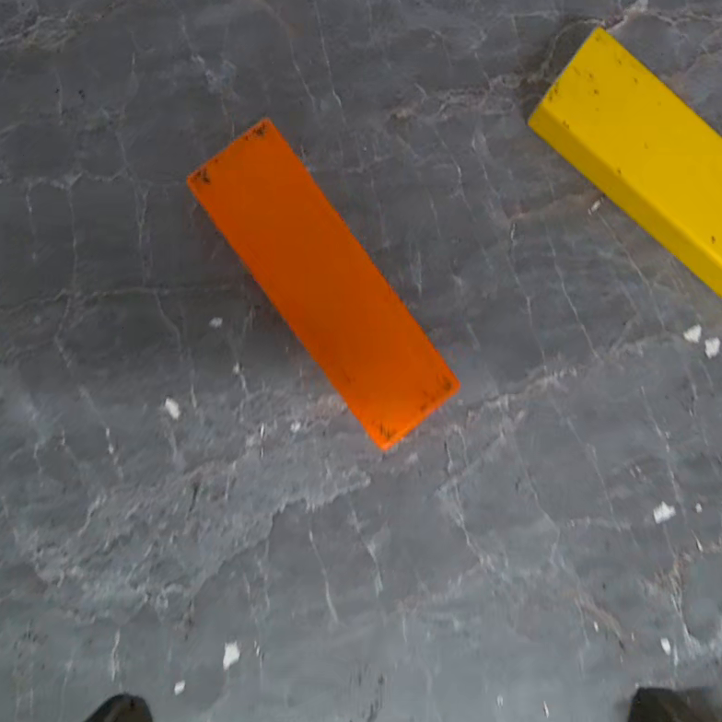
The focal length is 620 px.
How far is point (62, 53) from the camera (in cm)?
17.7
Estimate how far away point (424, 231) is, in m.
0.19
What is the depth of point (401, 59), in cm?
18.7
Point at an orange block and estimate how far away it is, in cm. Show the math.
Location: (260, 196)
Endpoints: (226, 148), (421, 419)
Span in pixels = sqrt((421 - 226)^2 + (419 - 148)^2) = 334 px
Actual span ≈ 8.7 cm
Distance = focal length * actual span / span in pixels = 620 * 8.7 / 334 = 16.1 cm
